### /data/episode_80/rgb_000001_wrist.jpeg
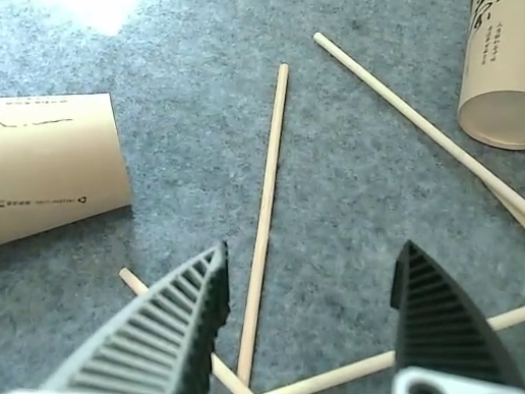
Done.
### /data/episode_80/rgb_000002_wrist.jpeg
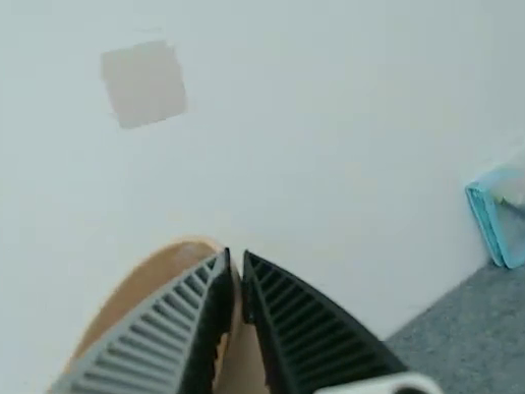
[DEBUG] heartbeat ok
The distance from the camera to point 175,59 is 0.366 m.
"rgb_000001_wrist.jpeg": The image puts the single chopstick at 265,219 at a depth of 0.202 m.
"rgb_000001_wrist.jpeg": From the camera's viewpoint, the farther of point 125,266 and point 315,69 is point 315,69.
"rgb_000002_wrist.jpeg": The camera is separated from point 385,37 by 0.440 m.
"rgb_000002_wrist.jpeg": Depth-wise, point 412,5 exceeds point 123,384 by 0.362 m.
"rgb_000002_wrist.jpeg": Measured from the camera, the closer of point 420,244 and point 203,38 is point 203,38.
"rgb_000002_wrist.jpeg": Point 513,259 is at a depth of 0.467 m.
